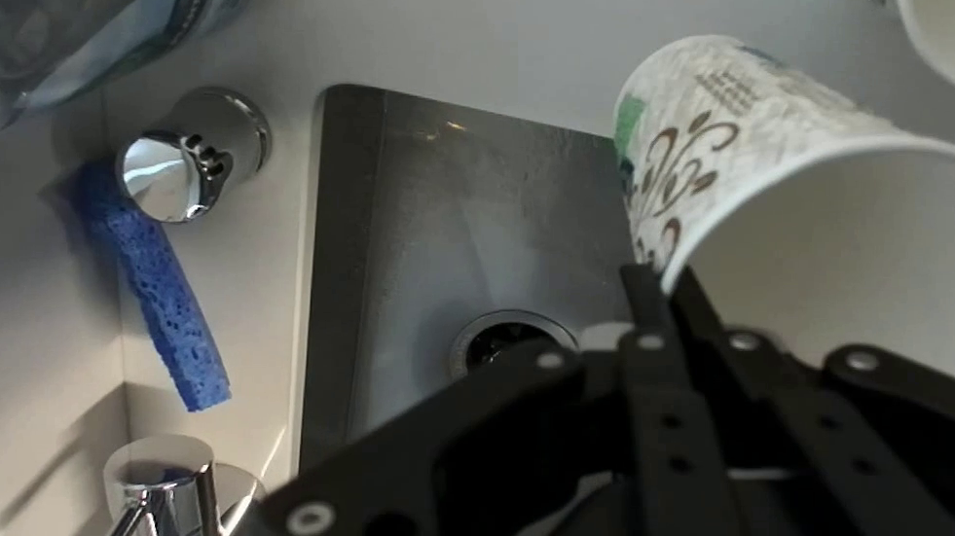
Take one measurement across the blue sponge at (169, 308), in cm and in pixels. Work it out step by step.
True size ≈ 12.6 cm
Endpoints: (89, 164), (222, 402)
Apparent size = sqrt((222 - 89)^2 + (402 - 164)^2) = 273 px
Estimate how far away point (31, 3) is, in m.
0.18
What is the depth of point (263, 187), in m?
0.36
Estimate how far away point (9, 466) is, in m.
0.33
